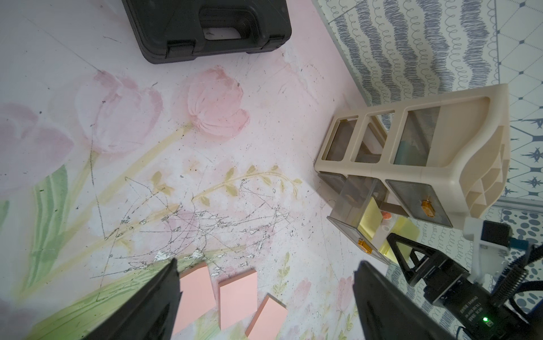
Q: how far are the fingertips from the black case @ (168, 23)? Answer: Close to 26.3 centimetres.
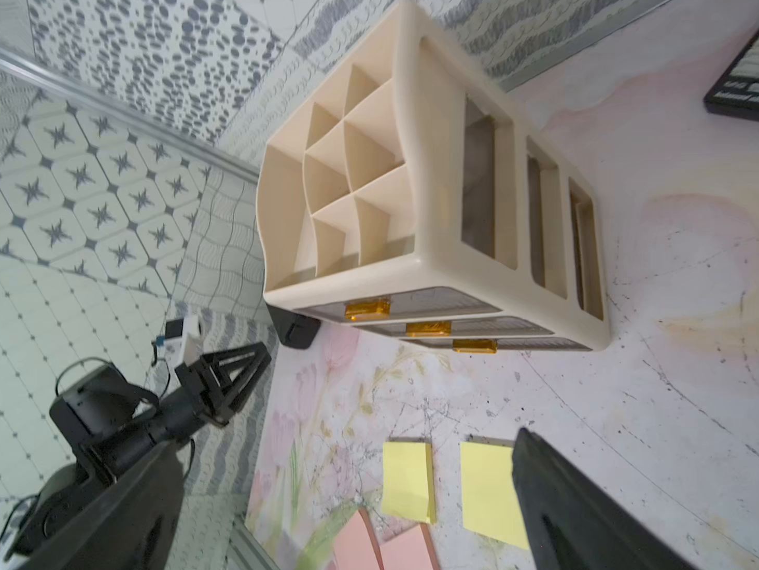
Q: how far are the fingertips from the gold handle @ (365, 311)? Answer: Close to 17.8 centimetres.
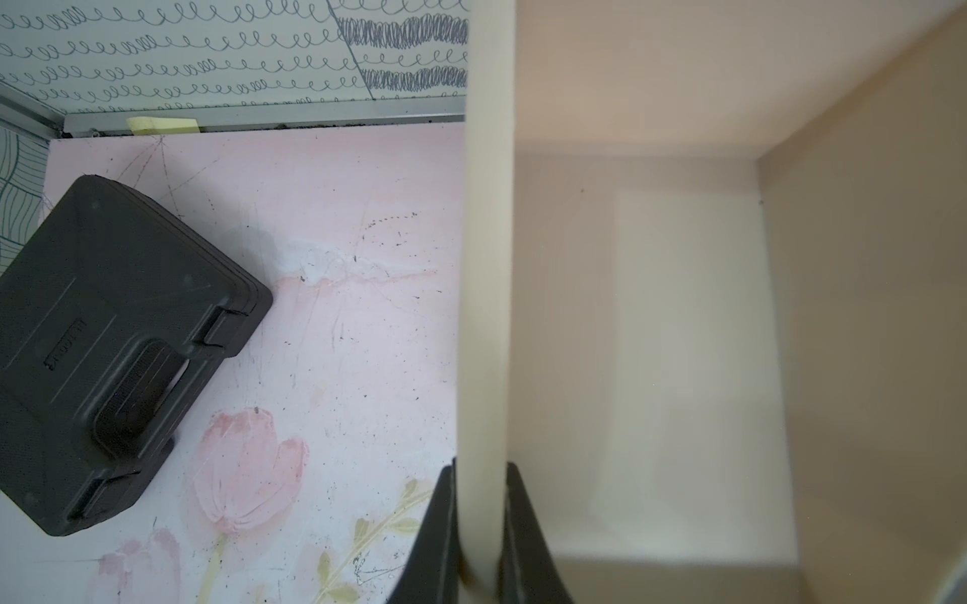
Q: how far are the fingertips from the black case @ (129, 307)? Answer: Close to 34.8 centimetres.
